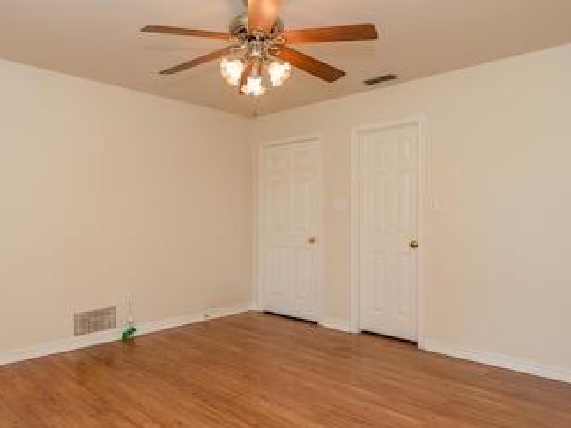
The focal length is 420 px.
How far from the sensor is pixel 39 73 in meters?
3.46

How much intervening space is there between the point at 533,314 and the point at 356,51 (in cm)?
249

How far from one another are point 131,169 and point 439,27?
2972mm

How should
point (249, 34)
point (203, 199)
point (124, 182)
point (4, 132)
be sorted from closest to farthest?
point (249, 34) → point (4, 132) → point (124, 182) → point (203, 199)

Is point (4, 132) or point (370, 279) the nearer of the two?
point (4, 132)

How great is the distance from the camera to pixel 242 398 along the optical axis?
9.43ft

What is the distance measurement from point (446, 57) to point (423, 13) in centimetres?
91

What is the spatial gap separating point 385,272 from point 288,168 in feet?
5.53

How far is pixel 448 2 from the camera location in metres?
2.69

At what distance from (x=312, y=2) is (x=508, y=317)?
2.91m

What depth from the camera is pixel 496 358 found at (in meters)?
3.77

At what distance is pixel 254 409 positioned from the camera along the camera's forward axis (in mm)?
2730

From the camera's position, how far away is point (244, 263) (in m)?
5.41

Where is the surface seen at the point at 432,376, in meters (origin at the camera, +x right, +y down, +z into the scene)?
(1.11, 1.27, 3.47)

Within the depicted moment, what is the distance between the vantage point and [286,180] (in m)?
5.23

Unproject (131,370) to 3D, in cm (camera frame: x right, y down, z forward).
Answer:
(-126, 126, 327)

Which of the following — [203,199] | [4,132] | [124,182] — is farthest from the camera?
[203,199]

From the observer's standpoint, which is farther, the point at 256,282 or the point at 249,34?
the point at 256,282

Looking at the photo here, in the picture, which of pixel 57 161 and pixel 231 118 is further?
pixel 231 118

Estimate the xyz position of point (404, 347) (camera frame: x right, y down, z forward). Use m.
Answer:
(1.08, 1.26, 4.16)

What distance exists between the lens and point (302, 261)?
509cm

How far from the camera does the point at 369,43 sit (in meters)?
3.22

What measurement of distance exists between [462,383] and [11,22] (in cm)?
409
